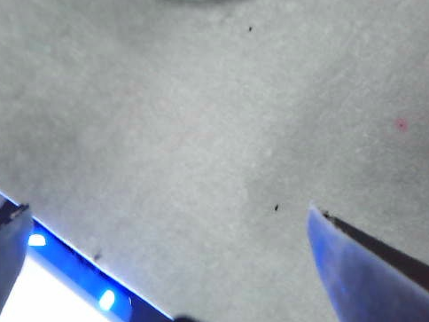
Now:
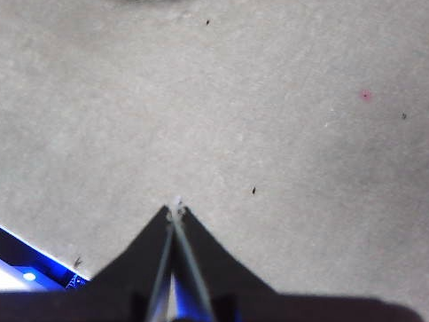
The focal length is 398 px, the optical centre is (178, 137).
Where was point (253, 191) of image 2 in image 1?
[276, 208]
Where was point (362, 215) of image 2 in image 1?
hidden
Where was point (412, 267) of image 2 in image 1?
hidden
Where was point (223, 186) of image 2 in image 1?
[246, 199]
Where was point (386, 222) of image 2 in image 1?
hidden
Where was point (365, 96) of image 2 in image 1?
[401, 125]
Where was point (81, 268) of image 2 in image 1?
[101, 262]
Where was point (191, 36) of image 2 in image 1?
[232, 42]
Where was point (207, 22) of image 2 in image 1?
[250, 29]
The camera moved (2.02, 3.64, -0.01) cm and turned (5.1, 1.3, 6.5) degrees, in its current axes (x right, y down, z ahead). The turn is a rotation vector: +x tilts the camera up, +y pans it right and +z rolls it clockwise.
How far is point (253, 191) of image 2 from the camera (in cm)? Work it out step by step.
Same point in image 1: (276, 208)
Lens distortion: small
Corrected for the turn = (276, 208) rotated by (-5.1, -1.3, -6.5) degrees = (278, 233)
Disparity in y = 233 − 191 = 42 px
Pixels from centre = 233 − 137 = 96 px
Depth = (focal length × move down − pixels from centre × move ahead) / disparity = (398 × 3.64 − 96 × (-0.01)) / 42 = (1448.72 − (-0.96)) / 42 = 1449.68 / 42 = 34.5 cm
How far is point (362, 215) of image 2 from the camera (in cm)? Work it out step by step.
Same point in image 1: hidden, so can't triangulate
Depth by eye ≈ 33.5 cm
